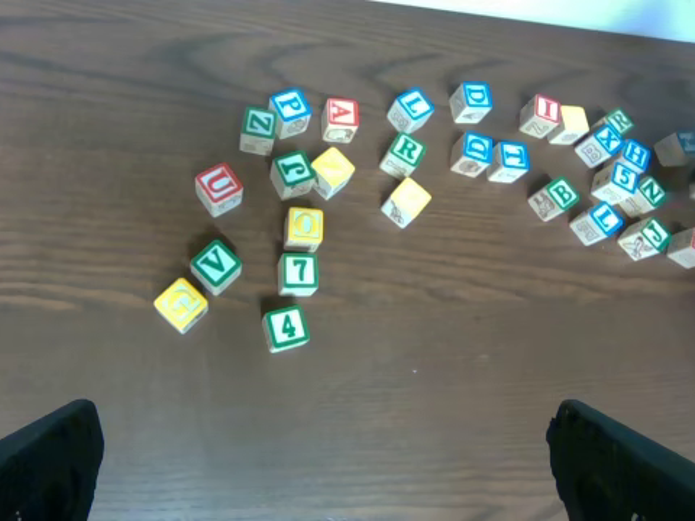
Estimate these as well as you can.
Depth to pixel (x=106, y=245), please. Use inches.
15.1
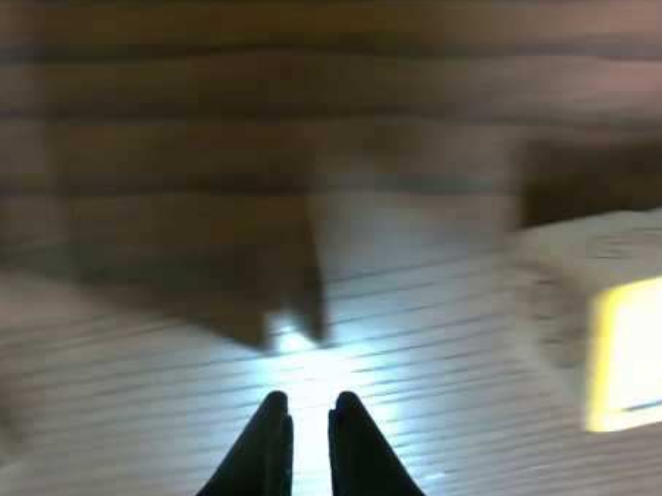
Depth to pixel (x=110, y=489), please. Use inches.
4.5
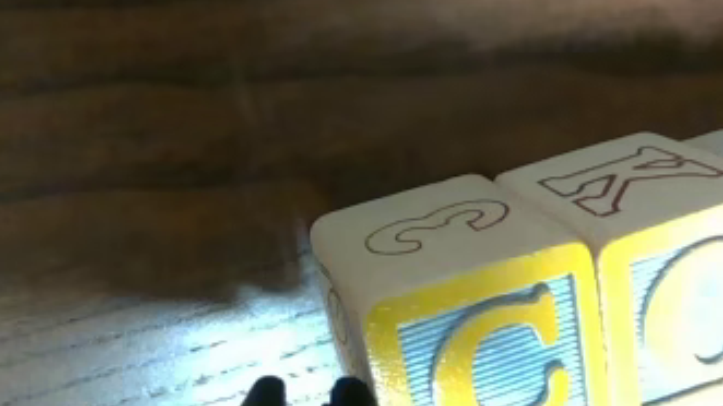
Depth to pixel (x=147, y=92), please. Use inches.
3.8
